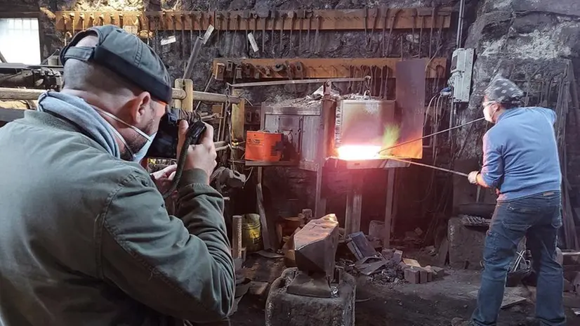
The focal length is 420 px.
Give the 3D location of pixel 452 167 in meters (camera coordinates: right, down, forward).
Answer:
(2.07, 0.06, 5.39)

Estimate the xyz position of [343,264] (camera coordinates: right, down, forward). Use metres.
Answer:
(0.60, 1.14, 4.74)

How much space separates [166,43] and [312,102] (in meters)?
2.79

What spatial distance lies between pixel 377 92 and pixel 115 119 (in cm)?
514

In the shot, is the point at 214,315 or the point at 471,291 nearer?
the point at 214,315

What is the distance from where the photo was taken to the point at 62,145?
82 cm

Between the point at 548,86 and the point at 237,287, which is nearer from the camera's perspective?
the point at 237,287

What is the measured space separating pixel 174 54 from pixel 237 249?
3201mm

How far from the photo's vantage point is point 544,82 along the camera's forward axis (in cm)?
475

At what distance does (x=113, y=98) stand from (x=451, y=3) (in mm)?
5595

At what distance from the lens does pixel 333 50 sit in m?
5.84

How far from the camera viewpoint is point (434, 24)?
18.2 feet

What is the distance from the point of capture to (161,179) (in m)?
1.34

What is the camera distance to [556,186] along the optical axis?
3039 millimetres

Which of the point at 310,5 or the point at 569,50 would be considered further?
the point at 310,5

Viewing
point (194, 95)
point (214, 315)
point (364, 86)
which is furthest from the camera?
point (364, 86)

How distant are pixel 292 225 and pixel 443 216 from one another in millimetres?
1946

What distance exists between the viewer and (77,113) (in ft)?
2.95

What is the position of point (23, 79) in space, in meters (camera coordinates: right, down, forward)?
(-2.36, -0.74, 3.74)

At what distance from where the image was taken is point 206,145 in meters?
1.18

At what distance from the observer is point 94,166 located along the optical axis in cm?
80

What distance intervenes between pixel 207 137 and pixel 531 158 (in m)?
2.64

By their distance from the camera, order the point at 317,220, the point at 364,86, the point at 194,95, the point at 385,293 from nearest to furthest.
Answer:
1. the point at 317,220
2. the point at 194,95
3. the point at 385,293
4. the point at 364,86
